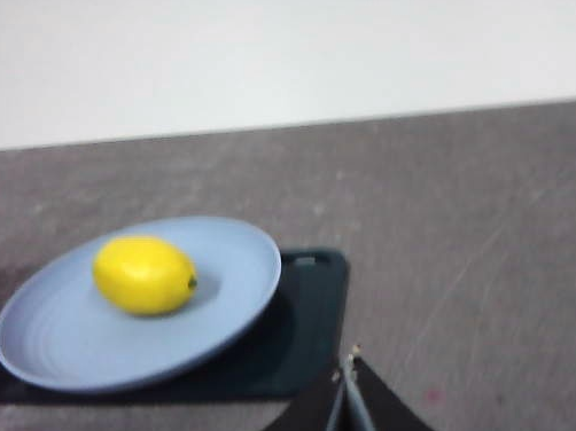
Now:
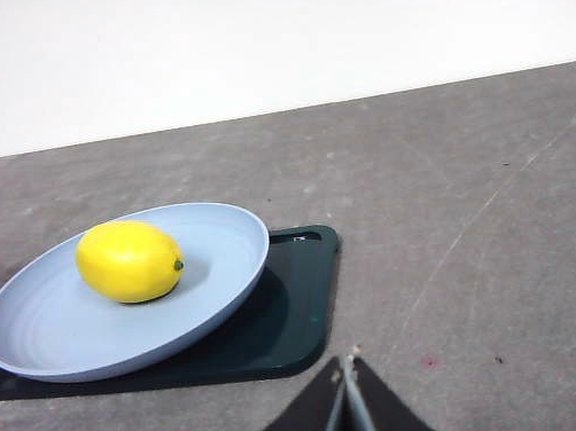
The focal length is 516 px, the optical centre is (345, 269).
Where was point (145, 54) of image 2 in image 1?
[162, 61]
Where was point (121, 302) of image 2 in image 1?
[134, 314]
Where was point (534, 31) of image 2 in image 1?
[544, 66]
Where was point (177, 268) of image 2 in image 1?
[191, 286]
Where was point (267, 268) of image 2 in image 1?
[278, 291]
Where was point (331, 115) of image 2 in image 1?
[341, 133]
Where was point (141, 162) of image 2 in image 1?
[152, 167]
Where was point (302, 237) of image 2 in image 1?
[311, 258]
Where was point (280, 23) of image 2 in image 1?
[298, 41]
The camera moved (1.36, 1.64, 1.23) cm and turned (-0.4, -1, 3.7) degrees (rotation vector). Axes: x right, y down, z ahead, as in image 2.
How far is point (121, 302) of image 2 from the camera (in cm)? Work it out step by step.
Match in image 1: (134, 314)
Lens distortion: small
Corrected for the turn = (134, 314) rotated by (0.4, 1, -3.7) degrees = (148, 323)
Disparity in x = 148 - 121 = 27 px
Pixels from centre = 148 - 345 = -197 px
Depth = (focal length · move right - pixels from centre · move ahead) / disparity = (516 · 1.36 - (-197) · 1.23) / 27 = (701.76 - (-242.31)) / 27 = 944.07 / 27 = 35.0 cm
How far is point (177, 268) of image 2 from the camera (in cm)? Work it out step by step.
Match in image 1: (191, 286)
Lens distortion: small
Corrected for the turn = (191, 286) rotated by (0.4, 1, -3.7) degrees = (202, 292)
Disparity in x = 202 - 177 = 25 px
Pixels from centre = 202 - 345 = -143 px
Depth = (focal length · move right - pixels from centre · move ahead) / disparity = (516 · 1.36 - (-143) · 1.23) / 25 = (701.76 - (-175.89)) / 25 = 877.65 / 25 = 35.1 cm
